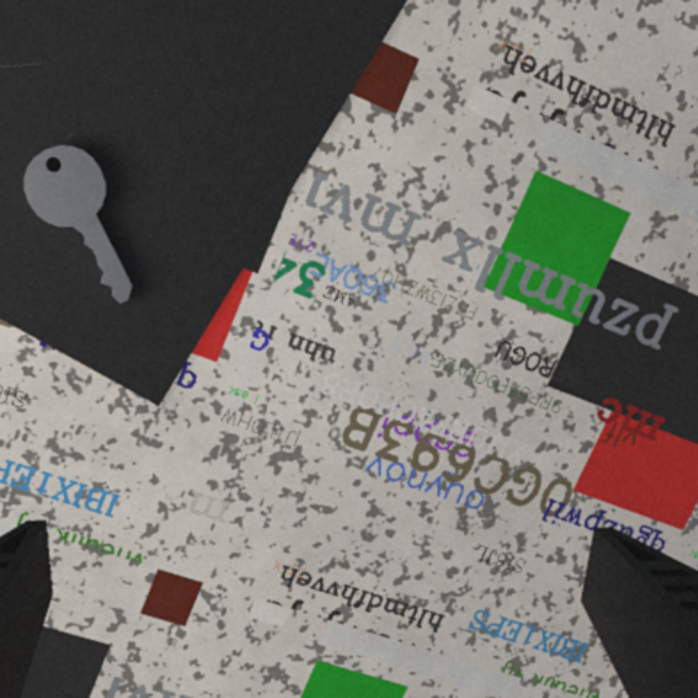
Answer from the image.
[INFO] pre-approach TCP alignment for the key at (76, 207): 5.7 cm to the left, 3.1 cm up
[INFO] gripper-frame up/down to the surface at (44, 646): 10.0 cm down
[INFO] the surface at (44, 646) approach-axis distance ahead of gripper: 9.9 cm
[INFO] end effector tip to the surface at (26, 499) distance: 14.0 cm
